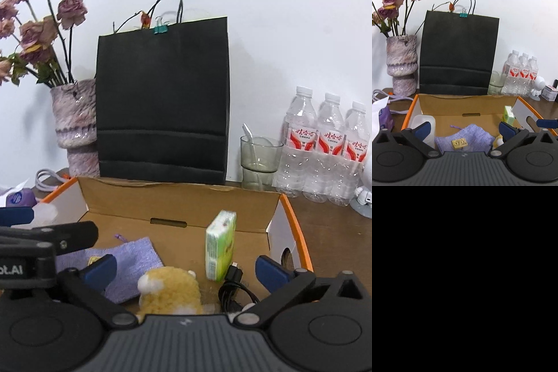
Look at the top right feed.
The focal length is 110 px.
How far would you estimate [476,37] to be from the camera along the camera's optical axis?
317mm

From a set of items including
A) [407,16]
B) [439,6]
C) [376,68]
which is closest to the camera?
[407,16]

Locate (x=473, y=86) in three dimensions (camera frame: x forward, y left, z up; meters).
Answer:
(0.387, -0.031, 0.024)

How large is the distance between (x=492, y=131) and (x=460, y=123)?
0.09 m

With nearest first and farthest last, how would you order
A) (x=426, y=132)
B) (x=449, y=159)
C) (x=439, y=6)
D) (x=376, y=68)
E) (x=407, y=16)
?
(x=449, y=159) → (x=426, y=132) → (x=407, y=16) → (x=439, y=6) → (x=376, y=68)

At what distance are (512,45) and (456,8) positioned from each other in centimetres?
30.9

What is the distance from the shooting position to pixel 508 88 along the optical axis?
0.49m

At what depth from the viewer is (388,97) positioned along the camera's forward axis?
0.654 ft

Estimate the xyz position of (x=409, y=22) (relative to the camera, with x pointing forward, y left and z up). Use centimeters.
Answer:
(34.2, 23.9, 30.7)

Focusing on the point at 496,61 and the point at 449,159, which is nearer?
the point at 449,159

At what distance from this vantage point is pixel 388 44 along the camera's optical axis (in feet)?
0.90

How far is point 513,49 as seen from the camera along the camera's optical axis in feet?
1.47

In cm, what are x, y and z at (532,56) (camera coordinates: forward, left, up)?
(43.9, -34.3, 18.7)

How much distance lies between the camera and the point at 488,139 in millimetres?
227

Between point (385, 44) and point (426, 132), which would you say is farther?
point (385, 44)

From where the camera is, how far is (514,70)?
17.14 inches

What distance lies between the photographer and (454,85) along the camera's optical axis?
378 millimetres

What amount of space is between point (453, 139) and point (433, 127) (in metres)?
0.08

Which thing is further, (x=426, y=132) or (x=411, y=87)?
(x=411, y=87)

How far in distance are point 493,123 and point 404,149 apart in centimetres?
28.8

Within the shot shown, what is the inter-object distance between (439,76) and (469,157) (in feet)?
1.08

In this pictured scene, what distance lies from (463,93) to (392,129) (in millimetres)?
268

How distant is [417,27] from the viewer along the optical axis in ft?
1.17
